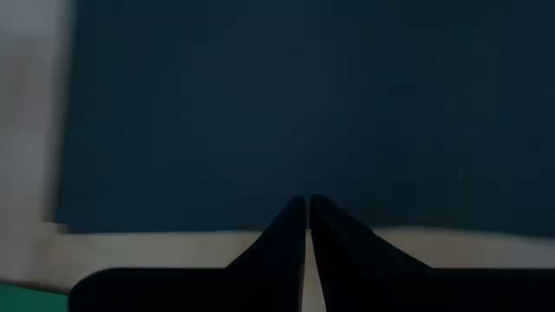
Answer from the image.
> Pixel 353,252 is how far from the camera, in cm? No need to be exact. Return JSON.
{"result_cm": 6}
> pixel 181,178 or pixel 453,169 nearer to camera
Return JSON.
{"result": "pixel 453,169"}
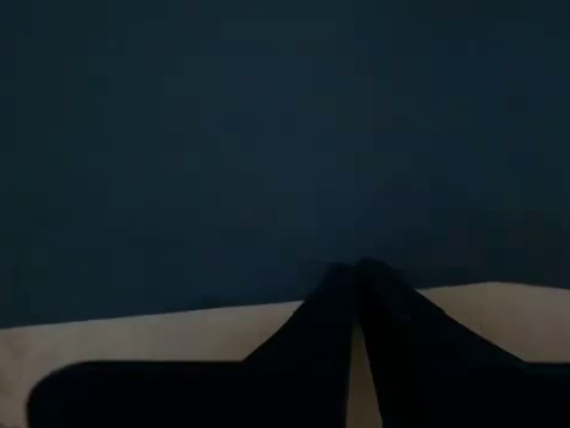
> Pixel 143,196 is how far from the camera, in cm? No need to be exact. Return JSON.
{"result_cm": 13}
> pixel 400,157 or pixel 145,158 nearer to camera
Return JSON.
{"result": "pixel 400,157"}
